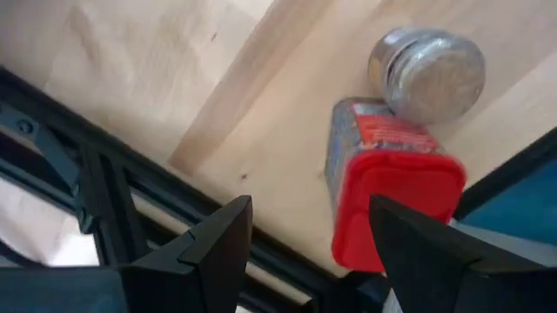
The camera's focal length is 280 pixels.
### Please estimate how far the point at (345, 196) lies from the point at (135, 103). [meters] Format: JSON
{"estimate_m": 0.156}

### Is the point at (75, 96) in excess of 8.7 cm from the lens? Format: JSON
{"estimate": true}

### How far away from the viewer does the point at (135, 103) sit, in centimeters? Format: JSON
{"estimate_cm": 19.2}

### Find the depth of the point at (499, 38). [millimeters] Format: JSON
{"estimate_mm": 158}

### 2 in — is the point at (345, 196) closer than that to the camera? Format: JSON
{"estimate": false}

